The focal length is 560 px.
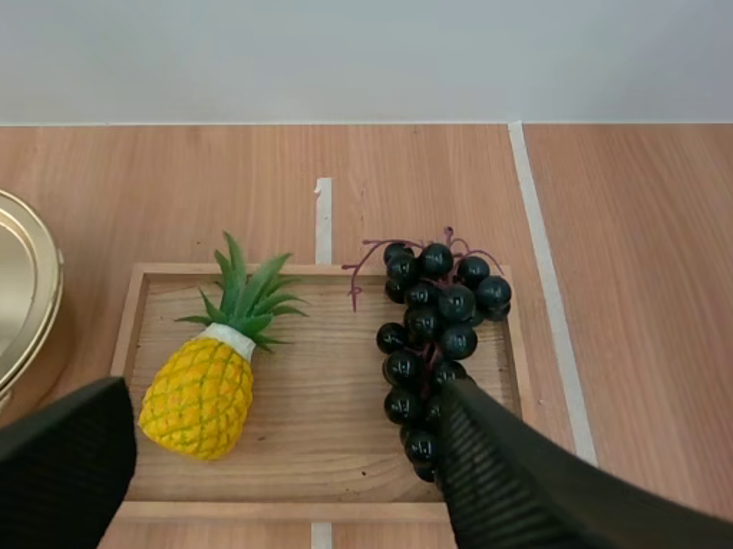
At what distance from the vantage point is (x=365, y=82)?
43.6 centimetres

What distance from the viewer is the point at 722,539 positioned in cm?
5.8

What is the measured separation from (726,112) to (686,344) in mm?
228

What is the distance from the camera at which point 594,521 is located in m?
0.063

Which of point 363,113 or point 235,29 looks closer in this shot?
point 235,29

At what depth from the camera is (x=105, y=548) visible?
0.320 m

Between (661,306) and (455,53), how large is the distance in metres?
0.238

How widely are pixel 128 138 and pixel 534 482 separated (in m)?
0.469

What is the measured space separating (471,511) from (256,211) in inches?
14.23

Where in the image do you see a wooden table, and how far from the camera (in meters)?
(663,261), 0.422 meters

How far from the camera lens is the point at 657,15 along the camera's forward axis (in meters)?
0.389

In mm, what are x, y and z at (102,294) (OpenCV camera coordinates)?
(-190, 14, 393)

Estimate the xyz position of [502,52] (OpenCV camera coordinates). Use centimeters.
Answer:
(10.2, -16.7, 41.4)

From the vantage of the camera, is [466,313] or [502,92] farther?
[502,92]

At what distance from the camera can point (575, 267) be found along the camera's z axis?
1.367 feet

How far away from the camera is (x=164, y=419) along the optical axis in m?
0.291

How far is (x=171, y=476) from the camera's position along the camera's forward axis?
0.331m

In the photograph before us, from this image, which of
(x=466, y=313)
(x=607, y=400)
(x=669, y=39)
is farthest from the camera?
(x=669, y=39)

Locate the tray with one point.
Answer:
(317,483)
